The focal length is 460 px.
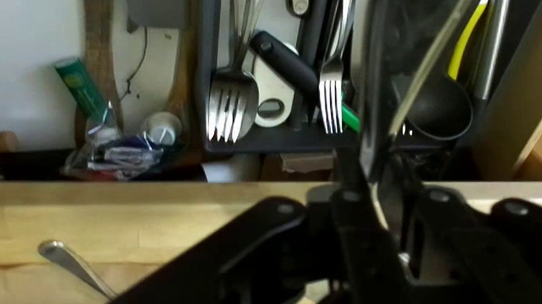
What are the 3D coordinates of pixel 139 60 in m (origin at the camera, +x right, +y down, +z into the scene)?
(-0.131, -0.092, 0.463)

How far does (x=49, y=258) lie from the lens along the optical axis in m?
0.347

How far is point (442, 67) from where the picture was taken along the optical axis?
0.505 m

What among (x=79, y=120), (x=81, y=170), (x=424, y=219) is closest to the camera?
(x=424, y=219)

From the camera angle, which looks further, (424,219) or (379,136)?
(379,136)

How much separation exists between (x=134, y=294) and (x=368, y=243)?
4.8cm

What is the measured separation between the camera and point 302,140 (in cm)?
51.2

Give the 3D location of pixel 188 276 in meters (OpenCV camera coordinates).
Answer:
(-0.017, 0.025, 0.096)

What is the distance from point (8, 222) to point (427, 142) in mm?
422

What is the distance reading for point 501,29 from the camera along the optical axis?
461 mm

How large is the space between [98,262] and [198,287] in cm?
30.0

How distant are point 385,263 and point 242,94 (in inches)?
15.76

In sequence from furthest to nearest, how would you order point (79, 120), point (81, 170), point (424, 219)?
point (79, 120)
point (81, 170)
point (424, 219)

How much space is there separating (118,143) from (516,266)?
16.35 inches

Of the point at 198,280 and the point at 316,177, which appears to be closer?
the point at 198,280

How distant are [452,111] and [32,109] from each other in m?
0.445

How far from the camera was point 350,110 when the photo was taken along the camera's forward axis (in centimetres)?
50.2

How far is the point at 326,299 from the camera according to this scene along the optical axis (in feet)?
0.308

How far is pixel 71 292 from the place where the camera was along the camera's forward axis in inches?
14.92

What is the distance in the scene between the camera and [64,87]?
471mm

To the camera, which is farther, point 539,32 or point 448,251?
point 539,32

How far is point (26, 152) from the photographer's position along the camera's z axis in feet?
1.649

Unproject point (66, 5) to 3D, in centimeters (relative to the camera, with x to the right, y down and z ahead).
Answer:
(-18.6, -13.4, 42.0)
